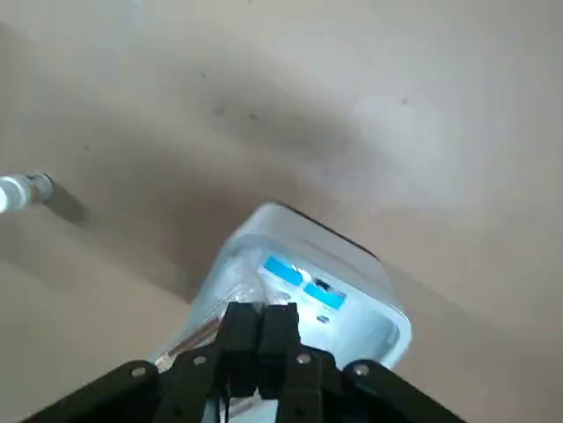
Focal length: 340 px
(1) Quick one: the spot at pixel (86, 179) or the spot at pixel (452, 144), which is farther out from the camera?
Solution: the spot at pixel (86, 179)
(2) which one is more distant the spot at pixel (47, 359) or the spot at pixel (400, 150)
Solution: the spot at pixel (47, 359)
(3) What's the range from the camera to the spot at pixel (134, 27) (centimetres)?
Solution: 31.8 centimeters
(4) How far is the spot at pixel (272, 166) from me, looking through this camera (centimetres)?
Solution: 33.7 centimeters
(5) How far does the spot at pixel (345, 19) lie from the point of view of this shot (centimetres)?
Solution: 29.4 centimeters
(6) How far apart are the spot at pixel (272, 166) and the spot at pixel (86, 179) in real space, point to point (centimetres)?
Solution: 20.4 centimeters
